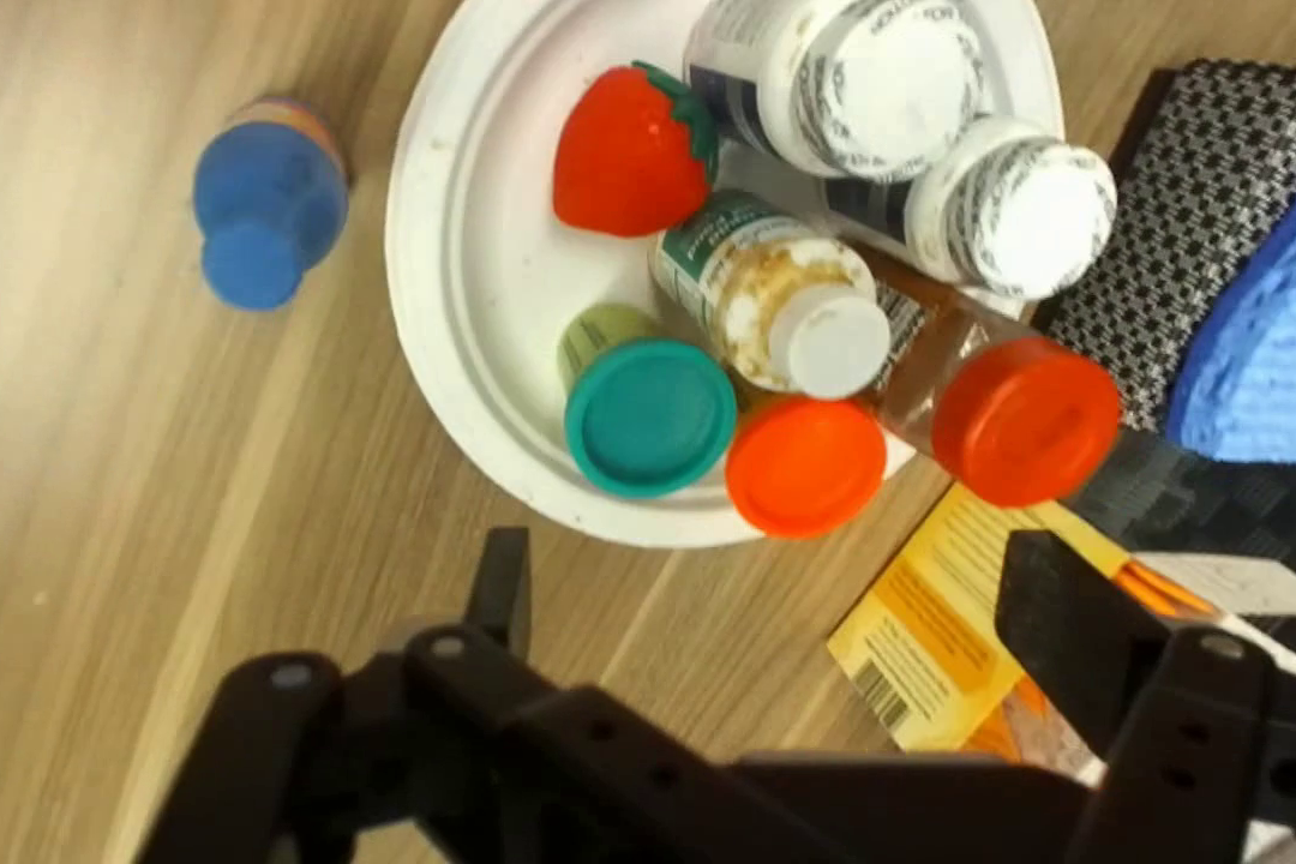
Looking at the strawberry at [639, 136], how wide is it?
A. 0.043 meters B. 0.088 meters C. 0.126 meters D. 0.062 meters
A
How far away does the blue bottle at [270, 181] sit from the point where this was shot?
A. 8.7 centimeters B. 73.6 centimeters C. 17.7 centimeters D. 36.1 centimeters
C
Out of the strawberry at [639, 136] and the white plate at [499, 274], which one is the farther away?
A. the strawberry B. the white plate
B
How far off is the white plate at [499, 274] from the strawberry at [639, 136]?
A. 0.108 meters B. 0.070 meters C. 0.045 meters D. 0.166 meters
B
